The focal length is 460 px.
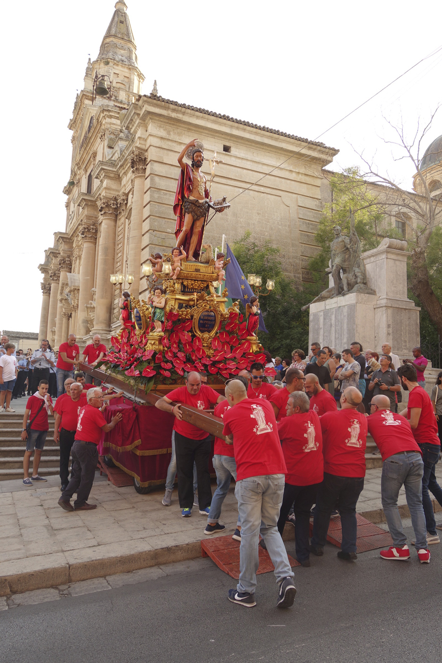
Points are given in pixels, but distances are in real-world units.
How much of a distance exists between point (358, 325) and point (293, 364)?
103 inches

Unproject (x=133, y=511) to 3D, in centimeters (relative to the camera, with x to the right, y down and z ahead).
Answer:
(-126, 261, 662)

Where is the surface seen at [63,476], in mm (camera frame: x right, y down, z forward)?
(-2589, 2389, 7547)

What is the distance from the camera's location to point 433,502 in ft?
24.2

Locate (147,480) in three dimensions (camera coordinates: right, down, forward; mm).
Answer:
(-1207, 2438, 7500)

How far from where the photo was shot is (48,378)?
14438 millimetres

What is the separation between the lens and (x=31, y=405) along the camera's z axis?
838cm

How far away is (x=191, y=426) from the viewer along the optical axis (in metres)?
6.44

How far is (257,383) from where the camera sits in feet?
22.4

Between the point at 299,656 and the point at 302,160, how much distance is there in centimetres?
2788

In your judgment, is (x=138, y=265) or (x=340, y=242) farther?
(x=138, y=265)

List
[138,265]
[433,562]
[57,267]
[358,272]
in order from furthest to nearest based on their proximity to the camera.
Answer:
1. [57,267]
2. [138,265]
3. [358,272]
4. [433,562]

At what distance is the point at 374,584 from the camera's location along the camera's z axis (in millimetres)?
4480

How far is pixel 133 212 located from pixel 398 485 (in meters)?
20.6

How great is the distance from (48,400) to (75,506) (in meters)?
2.45

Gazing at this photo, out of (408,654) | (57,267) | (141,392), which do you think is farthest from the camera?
(57,267)

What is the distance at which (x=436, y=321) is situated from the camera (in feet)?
55.5

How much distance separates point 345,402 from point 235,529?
2195mm

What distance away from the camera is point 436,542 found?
18.7 ft

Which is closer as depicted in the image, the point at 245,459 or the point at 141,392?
the point at 245,459

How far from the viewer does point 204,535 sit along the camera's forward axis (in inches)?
224

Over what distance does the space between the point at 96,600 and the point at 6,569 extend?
3.54ft

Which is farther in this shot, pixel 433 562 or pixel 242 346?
pixel 242 346
